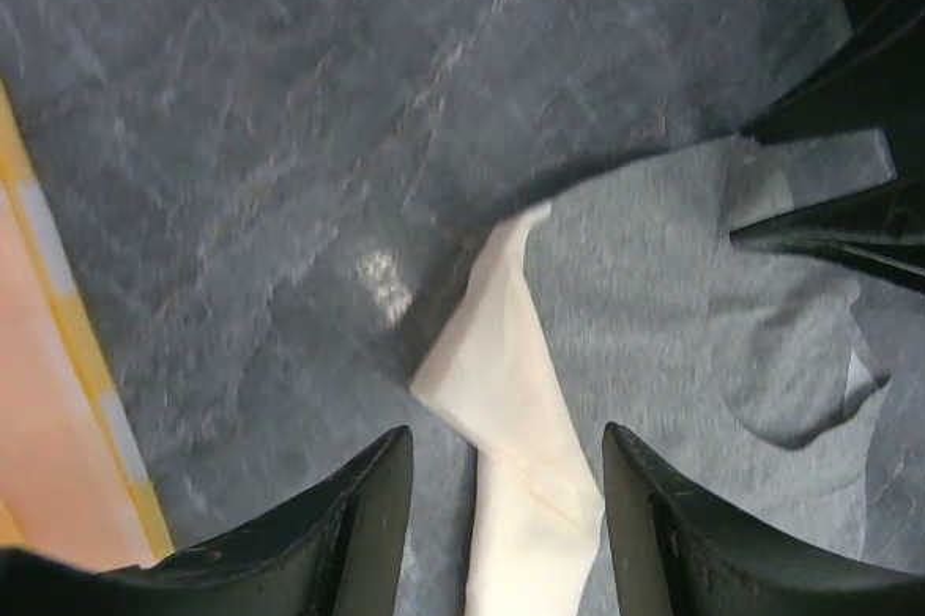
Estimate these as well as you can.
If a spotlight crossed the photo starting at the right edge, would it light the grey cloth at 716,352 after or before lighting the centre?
before
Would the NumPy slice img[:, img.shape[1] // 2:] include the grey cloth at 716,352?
yes
